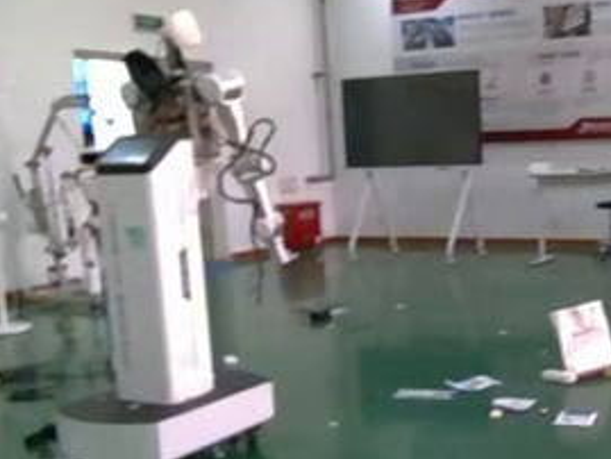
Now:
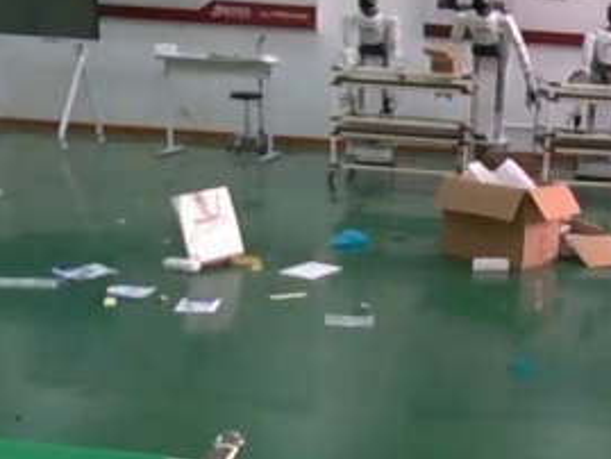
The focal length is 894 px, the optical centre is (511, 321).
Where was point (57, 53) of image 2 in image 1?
[447, 179]
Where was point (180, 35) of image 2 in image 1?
[552, 153]
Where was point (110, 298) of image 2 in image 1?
[496, 410]
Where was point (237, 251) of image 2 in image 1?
[610, 362]
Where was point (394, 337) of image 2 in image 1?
out of view
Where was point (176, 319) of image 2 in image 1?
[554, 432]
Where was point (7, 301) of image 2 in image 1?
[410, 410]
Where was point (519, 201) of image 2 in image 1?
out of view
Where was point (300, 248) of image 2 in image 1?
out of view
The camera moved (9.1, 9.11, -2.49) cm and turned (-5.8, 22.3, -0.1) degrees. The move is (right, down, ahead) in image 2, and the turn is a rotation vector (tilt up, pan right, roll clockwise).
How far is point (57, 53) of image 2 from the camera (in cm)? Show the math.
In image 1: (447, 179)
Lens distortion: small
Without the rotation = (447, 179) rotated by (5.8, -22.3, 0.1) degrees = (61, 61)
Shift in y = 61 − 53 = 8 px, too small to triangulate
Depth ≈ 722.6 cm
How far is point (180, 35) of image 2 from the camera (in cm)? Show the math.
In image 1: (552, 153)
Lens distortion: small
Without the rotation = (552, 153) rotated by (5.8, -22.3, 0.1) degrees = (188, 42)
Shift in x = 188 − 180 = 8 px, too small to triangulate
Depth ≈ 723.3 cm
